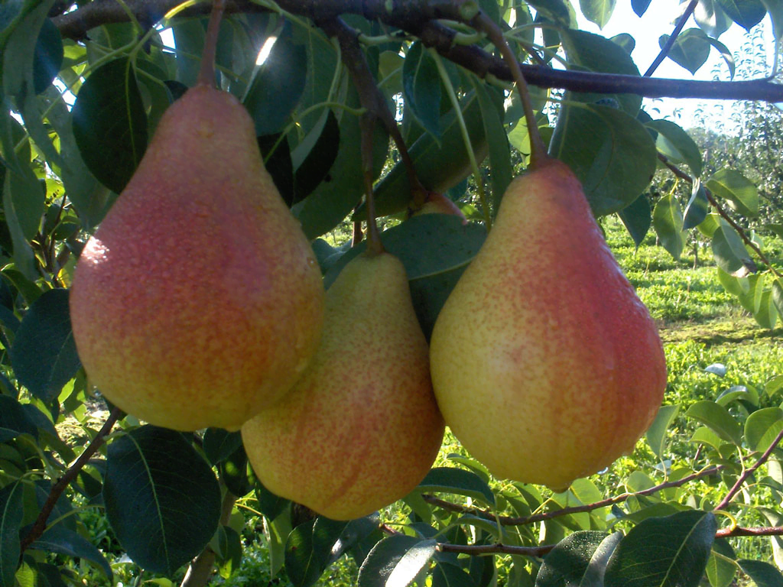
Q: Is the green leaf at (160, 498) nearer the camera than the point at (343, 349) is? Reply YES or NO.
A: NO
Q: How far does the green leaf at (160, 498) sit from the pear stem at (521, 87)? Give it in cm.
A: Somewhere around 19.2 centimetres.
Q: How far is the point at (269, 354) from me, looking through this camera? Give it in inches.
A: Its depth is about 10.8 inches.
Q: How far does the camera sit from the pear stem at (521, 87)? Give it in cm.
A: The camera is 29.7 centimetres from the pear stem at (521, 87).
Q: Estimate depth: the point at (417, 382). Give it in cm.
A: About 31.0 centimetres from the camera.
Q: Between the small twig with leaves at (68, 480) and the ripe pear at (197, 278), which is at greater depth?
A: The small twig with leaves is further away.
